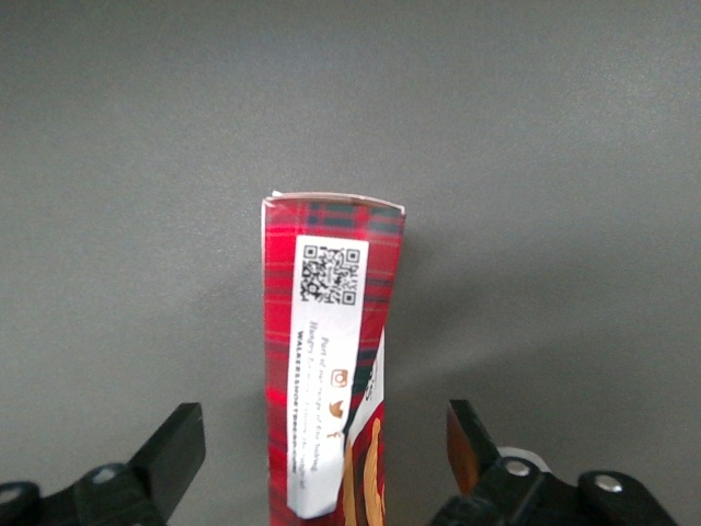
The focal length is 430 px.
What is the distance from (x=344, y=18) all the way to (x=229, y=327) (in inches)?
6.53

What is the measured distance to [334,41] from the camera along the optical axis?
0.695 feet

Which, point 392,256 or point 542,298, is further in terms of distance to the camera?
point 542,298

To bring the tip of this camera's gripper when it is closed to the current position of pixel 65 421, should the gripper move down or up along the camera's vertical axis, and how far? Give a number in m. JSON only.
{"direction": "down", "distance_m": 0.026}

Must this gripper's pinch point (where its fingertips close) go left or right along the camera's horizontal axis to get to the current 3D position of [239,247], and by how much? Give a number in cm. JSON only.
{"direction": "left", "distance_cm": 4.6}

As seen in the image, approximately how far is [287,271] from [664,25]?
0.232 meters

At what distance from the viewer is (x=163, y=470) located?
11.8 cm

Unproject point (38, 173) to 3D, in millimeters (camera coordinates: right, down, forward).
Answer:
(-160, -48, 214)

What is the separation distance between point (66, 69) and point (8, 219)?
81mm

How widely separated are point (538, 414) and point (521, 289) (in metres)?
0.065

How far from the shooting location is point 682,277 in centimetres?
21.4

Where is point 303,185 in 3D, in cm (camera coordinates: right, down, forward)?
(-2.5, -4.2, 21.4)

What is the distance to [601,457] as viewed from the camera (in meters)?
0.216

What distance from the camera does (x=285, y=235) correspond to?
0.369 feet

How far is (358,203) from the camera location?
113mm

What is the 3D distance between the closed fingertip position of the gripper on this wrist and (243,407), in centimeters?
7.1

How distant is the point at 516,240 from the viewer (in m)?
0.214

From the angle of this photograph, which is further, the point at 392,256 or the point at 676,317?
the point at 676,317

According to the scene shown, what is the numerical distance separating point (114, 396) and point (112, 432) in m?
0.019

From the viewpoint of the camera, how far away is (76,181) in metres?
0.214

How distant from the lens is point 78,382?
21.6 centimetres

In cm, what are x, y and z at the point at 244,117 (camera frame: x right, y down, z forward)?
(-5.5, -7.6, 21.3)

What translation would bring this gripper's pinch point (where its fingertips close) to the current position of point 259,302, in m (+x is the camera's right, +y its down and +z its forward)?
(-0.036, -0.035, 0.052)

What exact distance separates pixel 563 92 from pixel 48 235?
0.886 ft
